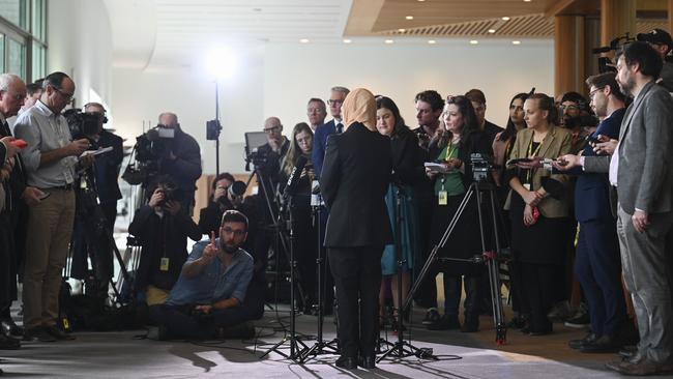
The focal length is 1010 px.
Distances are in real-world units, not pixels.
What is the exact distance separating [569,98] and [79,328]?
12.3 feet

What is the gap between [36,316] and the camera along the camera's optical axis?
20.3 ft

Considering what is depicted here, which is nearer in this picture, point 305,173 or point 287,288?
point 305,173

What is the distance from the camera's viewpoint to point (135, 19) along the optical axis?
16422 mm

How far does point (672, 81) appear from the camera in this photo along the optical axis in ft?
17.3

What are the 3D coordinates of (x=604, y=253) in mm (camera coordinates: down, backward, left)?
(350, -5555, -1471)

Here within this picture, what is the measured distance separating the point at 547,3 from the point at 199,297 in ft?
21.0

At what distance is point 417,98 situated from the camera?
23.4 ft

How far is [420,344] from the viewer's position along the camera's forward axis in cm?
605

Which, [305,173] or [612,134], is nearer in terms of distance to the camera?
[612,134]

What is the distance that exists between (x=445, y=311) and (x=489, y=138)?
122cm

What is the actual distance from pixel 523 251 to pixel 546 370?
1.47 meters

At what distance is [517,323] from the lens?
677cm

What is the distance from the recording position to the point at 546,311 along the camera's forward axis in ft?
21.2

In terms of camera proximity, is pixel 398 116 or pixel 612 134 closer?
pixel 612 134

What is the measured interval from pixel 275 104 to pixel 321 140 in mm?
9886

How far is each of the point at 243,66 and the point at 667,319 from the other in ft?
59.1

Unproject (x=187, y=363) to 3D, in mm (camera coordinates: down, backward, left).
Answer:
(921, -5336, 785)

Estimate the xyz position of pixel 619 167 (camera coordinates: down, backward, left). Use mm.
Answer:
(-106, -4824, -1352)

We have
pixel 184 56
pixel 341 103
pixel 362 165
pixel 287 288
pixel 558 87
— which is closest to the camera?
pixel 362 165

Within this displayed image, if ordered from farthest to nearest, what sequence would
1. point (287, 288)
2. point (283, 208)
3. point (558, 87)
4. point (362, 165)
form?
point (558, 87) → point (287, 288) → point (283, 208) → point (362, 165)

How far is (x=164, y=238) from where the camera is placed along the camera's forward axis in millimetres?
7266

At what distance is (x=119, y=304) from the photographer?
307 inches
